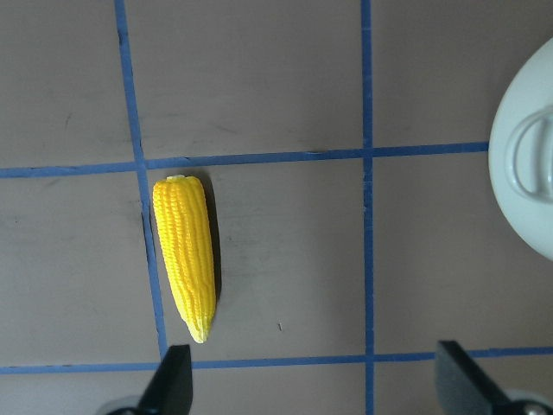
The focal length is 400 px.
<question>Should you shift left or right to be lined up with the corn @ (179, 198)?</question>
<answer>Going by the photo, left.</answer>
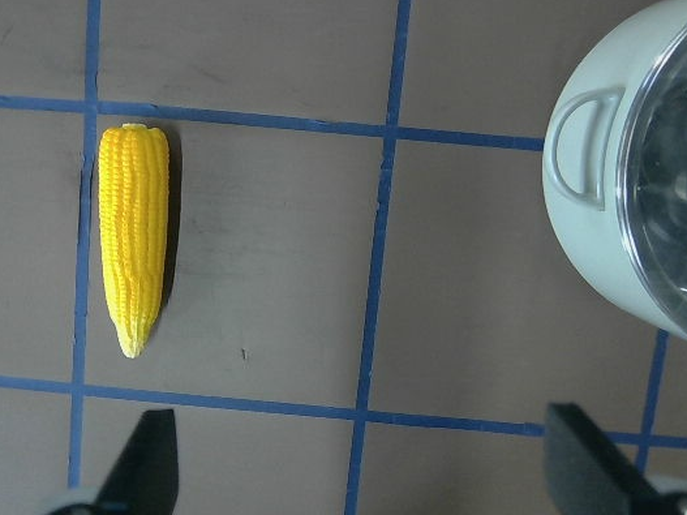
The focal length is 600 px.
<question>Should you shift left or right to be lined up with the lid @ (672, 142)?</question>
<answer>Going by the photo, right.</answer>
